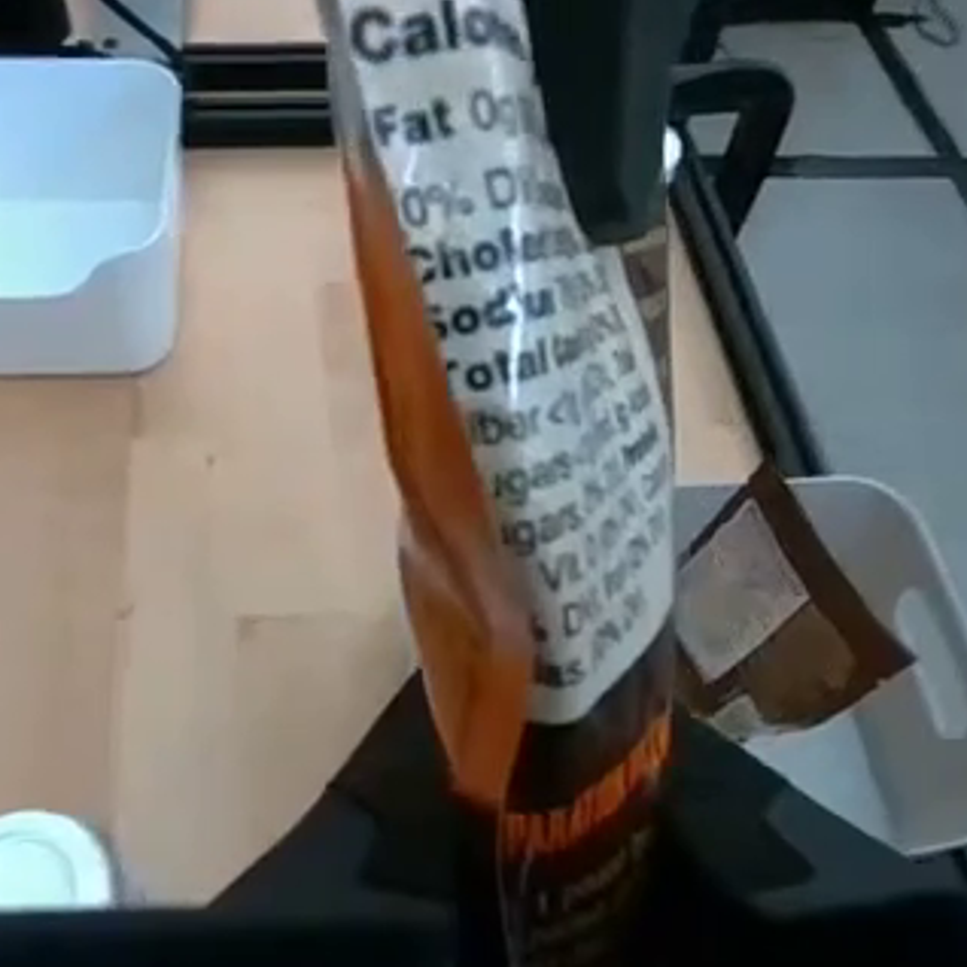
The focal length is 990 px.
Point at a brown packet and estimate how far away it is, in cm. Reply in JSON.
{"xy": [792, 652], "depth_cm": 32.7}
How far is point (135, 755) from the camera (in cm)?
37.8
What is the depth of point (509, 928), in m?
0.071
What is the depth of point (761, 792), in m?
0.075
